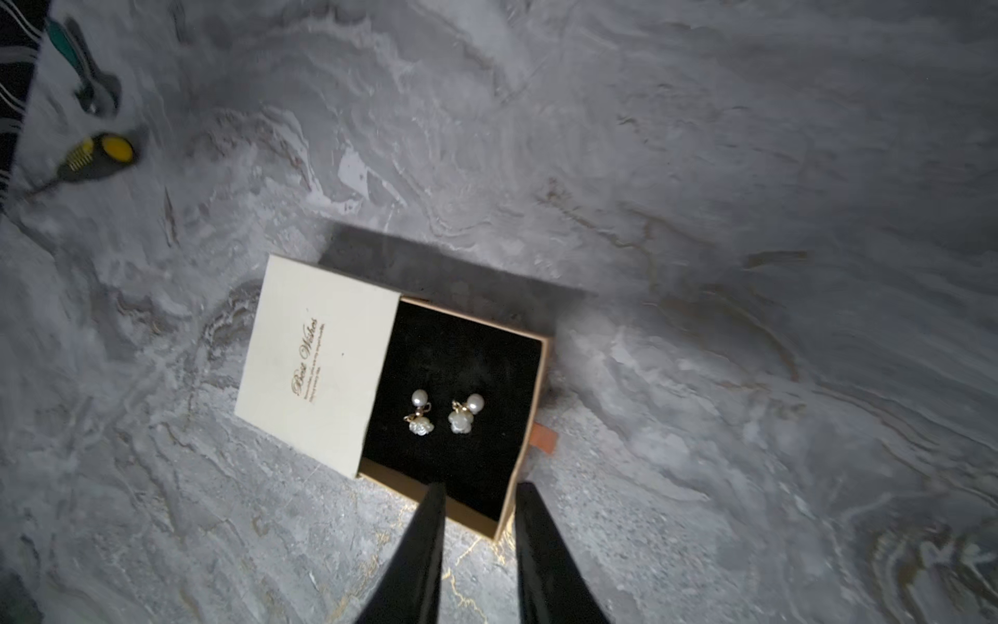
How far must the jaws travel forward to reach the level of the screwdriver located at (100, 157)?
roughly 9.5 in
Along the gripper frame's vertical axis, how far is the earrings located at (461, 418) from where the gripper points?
down 1.3 in
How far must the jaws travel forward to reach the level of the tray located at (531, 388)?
roughly 2.7 in
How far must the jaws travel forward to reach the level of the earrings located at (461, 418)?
roughly 2.6 in
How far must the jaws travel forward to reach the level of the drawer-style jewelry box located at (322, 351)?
roughly 3.6 in
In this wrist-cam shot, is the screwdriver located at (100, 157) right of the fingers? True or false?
false
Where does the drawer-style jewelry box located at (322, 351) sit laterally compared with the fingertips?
left 3.4 in
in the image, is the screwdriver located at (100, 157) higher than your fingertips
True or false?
true
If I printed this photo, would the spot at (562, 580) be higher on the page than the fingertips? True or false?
false
